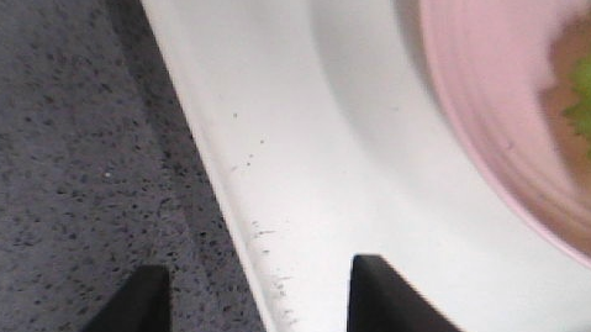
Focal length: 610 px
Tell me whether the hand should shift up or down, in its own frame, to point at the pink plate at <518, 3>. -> up
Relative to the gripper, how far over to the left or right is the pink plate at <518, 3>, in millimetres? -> 91 mm to the right
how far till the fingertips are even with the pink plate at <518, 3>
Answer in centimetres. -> 11.2 cm
